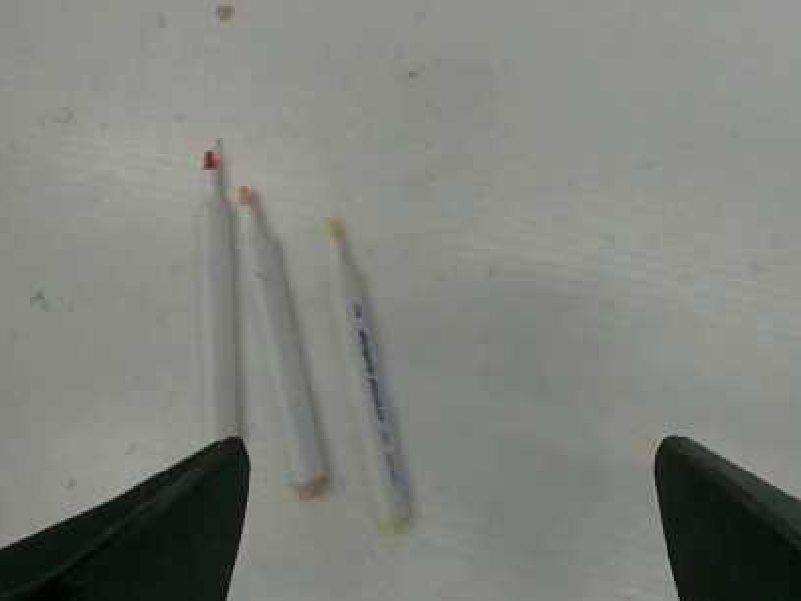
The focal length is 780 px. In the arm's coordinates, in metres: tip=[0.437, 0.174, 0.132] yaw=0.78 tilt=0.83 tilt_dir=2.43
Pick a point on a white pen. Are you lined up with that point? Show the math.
White pen: pixel (390, 499)
Where the gripper would land if lowered straight down: (485, 359)
Gap right in the picture ≈ -0.034 m
Gap up in the picture ≈ -0.050 m
Picture right, in the arm's axes = (cos(yaw), sin(yaw)) = (cos(0.78), sin(0.78)) = (0.711, 0.703)
Picture up, in the arm's axes = (-sin(yaw), cos(yaw)) = (-0.703, 0.711)
Move = gap right * picture right + gap up * picture up = -0.034 * (0.711, 0.703) + (-0.050) * (-0.703, 0.711) = (0.011, -0.059) m
Goal = tip + move = (0.437, 0.174) + (0.011, -0.059) = (0.448, 0.115) m
Length of the move = sqrt(0.011^2 + (-0.059)^2) = 0.060 m
Lined up (within 0.02 m)? 0.060 >= 0.02, so no
